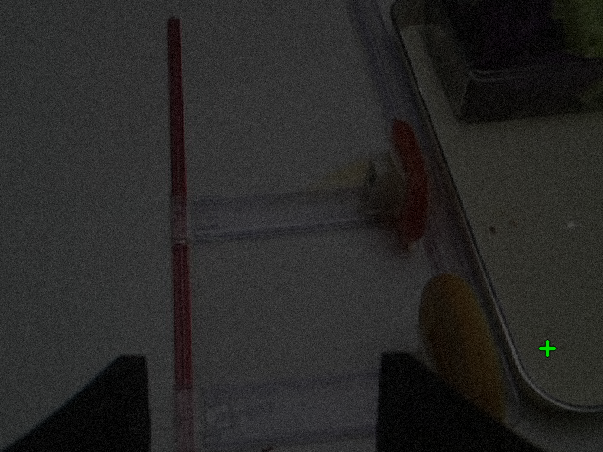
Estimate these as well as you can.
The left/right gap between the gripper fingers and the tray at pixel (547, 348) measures 0.159m to the right.
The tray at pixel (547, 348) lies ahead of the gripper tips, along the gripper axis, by 0.182m.
